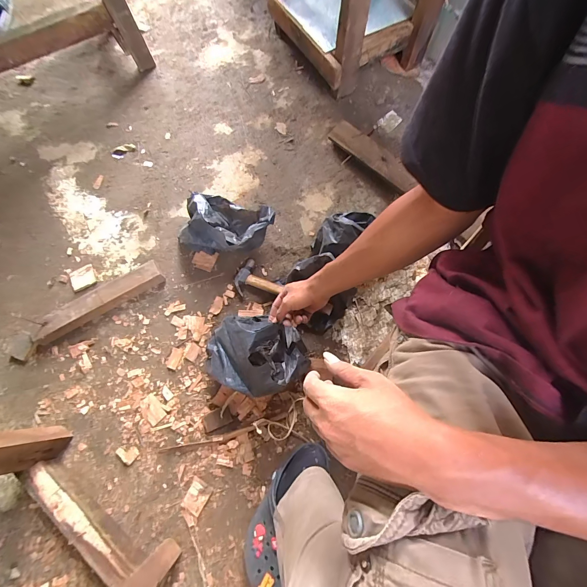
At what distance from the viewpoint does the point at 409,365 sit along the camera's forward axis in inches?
12.35

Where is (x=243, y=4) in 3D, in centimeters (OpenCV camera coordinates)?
(-18.7, -107.2, 111.1)

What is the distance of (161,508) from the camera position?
601 mm

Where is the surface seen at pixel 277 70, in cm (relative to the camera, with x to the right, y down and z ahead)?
(-5.3, -73.6, 98.8)

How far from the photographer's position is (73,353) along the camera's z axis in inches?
27.69

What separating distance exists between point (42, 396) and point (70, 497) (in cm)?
23.7

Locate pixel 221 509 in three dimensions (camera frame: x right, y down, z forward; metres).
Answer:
(-0.145, 0.436, 0.606)

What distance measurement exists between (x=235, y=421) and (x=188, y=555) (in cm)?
24.9

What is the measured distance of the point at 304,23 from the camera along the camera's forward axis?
859 mm

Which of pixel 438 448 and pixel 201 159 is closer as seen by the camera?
pixel 438 448

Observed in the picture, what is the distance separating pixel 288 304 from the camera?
22.84 inches

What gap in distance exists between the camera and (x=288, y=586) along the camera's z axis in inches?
13.02

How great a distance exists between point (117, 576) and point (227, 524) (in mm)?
191

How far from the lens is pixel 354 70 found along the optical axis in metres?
0.903

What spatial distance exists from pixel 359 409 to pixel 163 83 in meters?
1.169

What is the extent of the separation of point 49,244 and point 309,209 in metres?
0.708

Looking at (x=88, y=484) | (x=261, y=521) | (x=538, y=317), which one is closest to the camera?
(x=538, y=317)

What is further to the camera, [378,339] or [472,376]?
[378,339]

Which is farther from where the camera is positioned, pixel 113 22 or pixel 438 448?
pixel 113 22

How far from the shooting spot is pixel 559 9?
145 mm

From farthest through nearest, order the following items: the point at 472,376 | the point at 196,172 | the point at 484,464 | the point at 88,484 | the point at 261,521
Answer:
1. the point at 196,172
2. the point at 88,484
3. the point at 261,521
4. the point at 472,376
5. the point at 484,464

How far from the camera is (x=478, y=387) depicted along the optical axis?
0.273 metres

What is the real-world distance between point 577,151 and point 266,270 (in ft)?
2.111
